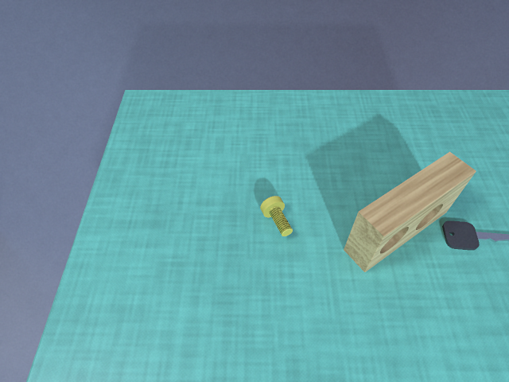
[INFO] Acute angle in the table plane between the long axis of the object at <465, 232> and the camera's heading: 84°
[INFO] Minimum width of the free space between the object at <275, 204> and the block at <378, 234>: 4.1cm
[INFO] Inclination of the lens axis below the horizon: 53°
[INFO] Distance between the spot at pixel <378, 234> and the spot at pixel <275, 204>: 8.6cm
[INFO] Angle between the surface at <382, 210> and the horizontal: 0°
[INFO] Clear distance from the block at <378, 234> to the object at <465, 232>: 0.6cm
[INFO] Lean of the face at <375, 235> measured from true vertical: 0°
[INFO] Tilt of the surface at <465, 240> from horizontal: 0°
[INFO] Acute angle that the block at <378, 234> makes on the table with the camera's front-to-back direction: 56°
